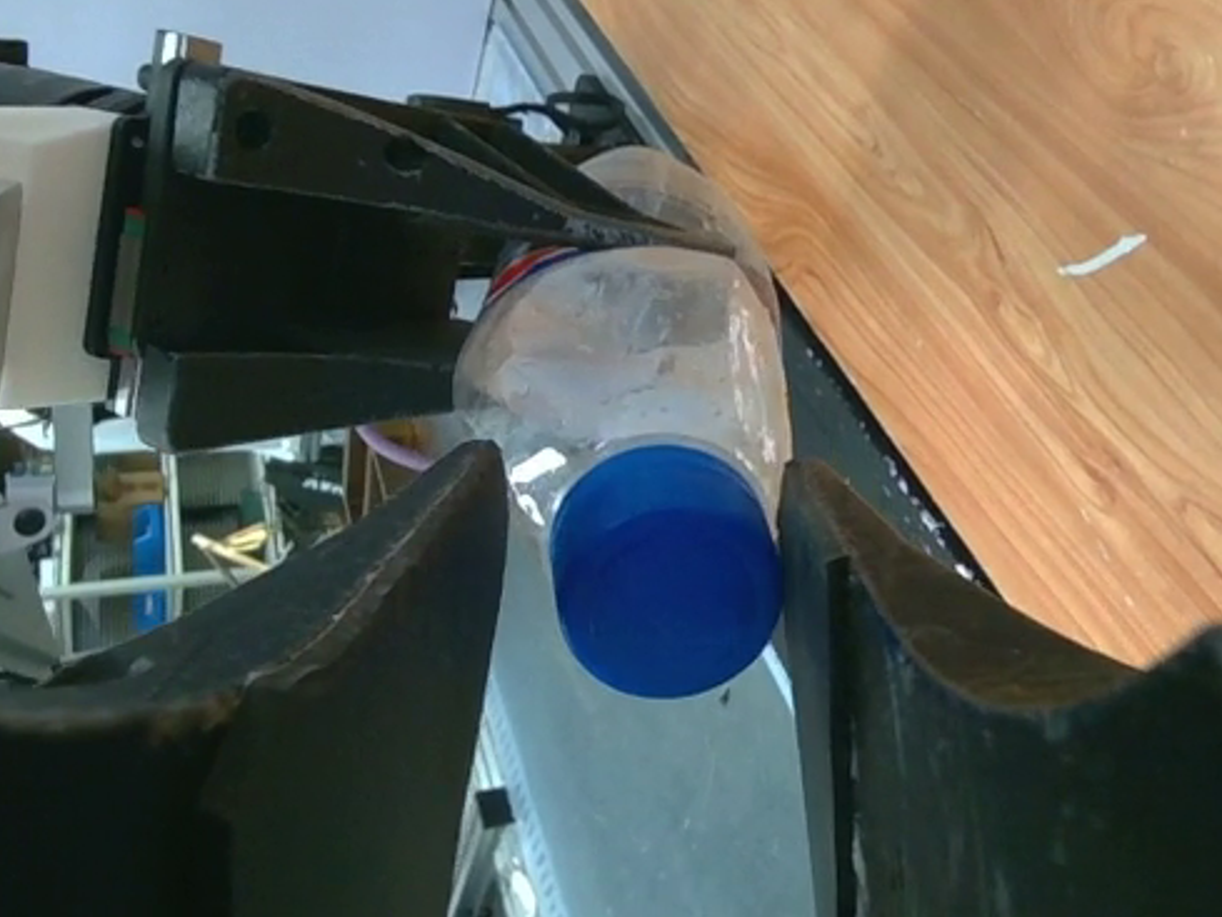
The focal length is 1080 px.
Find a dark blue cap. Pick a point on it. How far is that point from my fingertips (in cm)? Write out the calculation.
Where the fingertips would meet: at (638, 469), depth: about 14.9 cm
Dark blue cap: at (665, 558), depth: about 13.1 cm
Ahead = object depth - fingertip depth = 13.1 - 14.9 = -1.8 cm
Right of the fingertips: about 0.4 cm
Down from the fingertips: about 0.9 cm
Straight-line distance = sqrt(ahead^2 + right^2 + down^2) = sqrt((-1.8)^2 + 0.4^2 + 0.9^2) = 2.1 cm
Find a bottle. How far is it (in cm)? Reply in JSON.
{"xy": [623, 388], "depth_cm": 17.8}
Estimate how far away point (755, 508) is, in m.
0.137
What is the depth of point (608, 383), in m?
0.180
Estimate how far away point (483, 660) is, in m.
0.130
